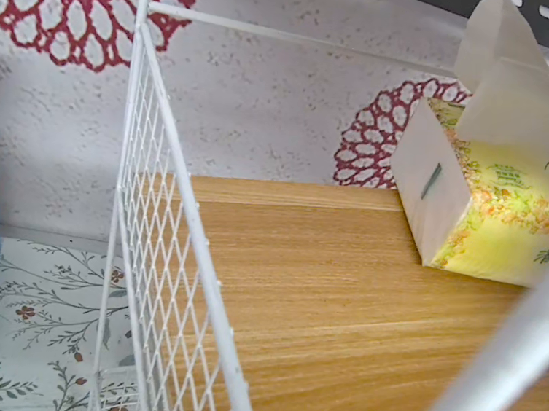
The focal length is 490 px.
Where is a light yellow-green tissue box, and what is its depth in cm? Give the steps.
Position in the image: (496, 205)
Edge pixels: (463, 273), (512, 146)
Size in pixels = √((512 - 463)² + (273 - 146)²) = 136 px
True size ≈ 6.4 cm
Depth = focal length · true size / size in pixels = 490 · 6.4 / 136 = 23.1 cm
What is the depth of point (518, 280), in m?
0.24
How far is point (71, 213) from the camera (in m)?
0.53
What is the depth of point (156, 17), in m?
0.41
